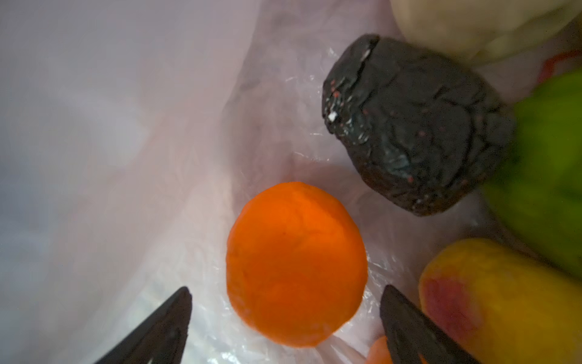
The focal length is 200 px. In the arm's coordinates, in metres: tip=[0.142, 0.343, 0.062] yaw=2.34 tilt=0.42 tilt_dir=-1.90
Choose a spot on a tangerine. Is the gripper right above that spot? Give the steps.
Tangerine: at (296, 264)
Spot straight below the gripper: (287, 297)
Offset right in the picture ~ 0.005 m
Offset up in the picture ~ 0.018 m
Picture right, in the arm's axes = (cos(yaw), sin(yaw)) = (cos(2.34), sin(2.34)) = (-0.696, 0.718)
Picture up, in the arm's axes = (-sin(yaw), cos(yaw)) = (-0.718, -0.696)
Move = offset right * picture right + offset up * picture up = 0.005 * (-0.696, 0.718) + 0.018 * (-0.718, -0.696) = (-0.016, -0.009) m
Goal = tip + move = (0.142, 0.343) + (-0.016, -0.009) = (0.126, 0.334) m
Distance to move = sqrt((-0.016)**2 + (-0.009)**2) = 0.018 m
Lined up (within 0.02 m)? 0.018 < 0.02, so yes
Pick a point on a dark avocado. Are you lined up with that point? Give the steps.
Dark avocado: at (415, 126)
Spot straight below the gripper: (287, 297)
Offset right in the picture ~ 0.046 m
Offset up in the picture ~ 0.071 m
Picture right, in the arm's axes = (cos(yaw), sin(yaw)) = (cos(2.34), sin(2.34)) = (-0.696, 0.718)
Picture up, in the arm's axes = (-sin(yaw), cos(yaw)) = (-0.718, -0.696)
Move = offset right * picture right + offset up * picture up = 0.046 * (-0.696, 0.718) + 0.071 * (-0.718, -0.696) = (-0.083, -0.016) m
Goal = tip + move = (0.142, 0.343) + (-0.083, -0.016) = (0.059, 0.327) m
Distance to move = sqrt((-0.083)**2 + (-0.016)**2) = 0.085 m
Lined up (within 0.02 m)? 0.085 >= 0.02, so no
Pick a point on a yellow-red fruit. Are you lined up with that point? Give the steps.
Yellow-red fruit: at (503, 302)
Spot straight below the gripper: (287, 297)
Offset right in the picture ~ 0.082 m
Offset up in the picture ~ 0.011 m (measured parallel to the ground, though from here the point appears below the landing spot)
Picture right, in the arm's axes = (cos(yaw), sin(yaw)) = (cos(2.34), sin(2.34)) = (-0.696, 0.718)
Picture up, in the arm's axes = (-sin(yaw), cos(yaw)) = (-0.718, -0.696)
Move = offset right * picture right + offset up * picture up = 0.082 * (-0.696, 0.718) + 0.011 * (-0.718, -0.696) = (-0.065, 0.051) m
Goal = tip + move = (0.142, 0.343) + (-0.065, 0.051) = (0.077, 0.394) m
Distance to move = sqrt((-0.065)**2 + 0.051**2) = 0.083 m
Lined up (within 0.02 m)? 0.083 >= 0.02, so no
